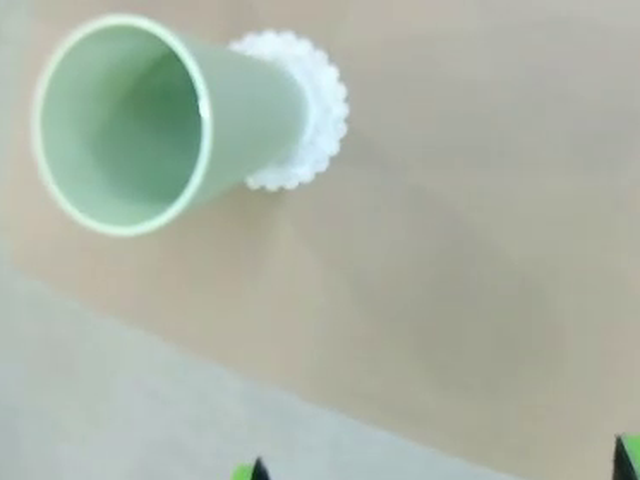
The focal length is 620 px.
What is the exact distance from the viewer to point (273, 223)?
0.399m

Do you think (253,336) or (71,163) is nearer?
(71,163)

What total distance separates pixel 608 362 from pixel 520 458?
0.297ft

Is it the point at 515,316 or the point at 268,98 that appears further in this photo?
the point at 515,316

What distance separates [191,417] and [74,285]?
1.100m

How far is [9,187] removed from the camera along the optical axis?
1.479ft

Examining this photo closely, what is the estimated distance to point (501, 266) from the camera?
0.366 meters

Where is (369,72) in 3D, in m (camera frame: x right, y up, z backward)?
(0.028, 0.100, -0.363)

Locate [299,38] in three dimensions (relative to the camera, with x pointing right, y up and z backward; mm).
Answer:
(-15, 123, -370)

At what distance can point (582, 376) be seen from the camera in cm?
36.6

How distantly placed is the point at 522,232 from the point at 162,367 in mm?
1256

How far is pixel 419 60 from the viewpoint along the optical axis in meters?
0.354

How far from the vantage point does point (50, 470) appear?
167.3 centimetres

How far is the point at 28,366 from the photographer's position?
1.603m

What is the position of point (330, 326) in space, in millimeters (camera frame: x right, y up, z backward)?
(6, -56, -405)

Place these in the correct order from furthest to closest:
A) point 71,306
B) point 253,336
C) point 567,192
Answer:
point 71,306 > point 253,336 > point 567,192

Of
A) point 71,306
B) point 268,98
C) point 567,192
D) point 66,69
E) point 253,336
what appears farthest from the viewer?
point 71,306

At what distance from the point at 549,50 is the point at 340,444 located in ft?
3.903

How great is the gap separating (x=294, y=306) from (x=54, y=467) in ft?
5.269

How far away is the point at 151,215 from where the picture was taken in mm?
263

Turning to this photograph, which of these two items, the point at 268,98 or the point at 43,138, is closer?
the point at 43,138

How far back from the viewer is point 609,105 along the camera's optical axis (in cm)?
32.9

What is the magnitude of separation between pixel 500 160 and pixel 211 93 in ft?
0.627
